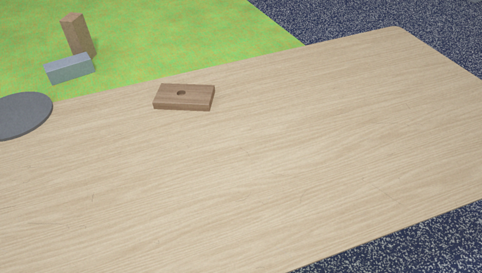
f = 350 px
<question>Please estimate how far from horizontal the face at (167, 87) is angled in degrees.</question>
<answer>0°</answer>
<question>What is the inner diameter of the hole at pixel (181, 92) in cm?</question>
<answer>1 cm</answer>
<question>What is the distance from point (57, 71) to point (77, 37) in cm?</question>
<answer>6 cm</answer>
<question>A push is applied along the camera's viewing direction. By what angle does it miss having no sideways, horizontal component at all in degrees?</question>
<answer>47°</answer>
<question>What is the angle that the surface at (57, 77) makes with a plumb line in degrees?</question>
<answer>0°</answer>
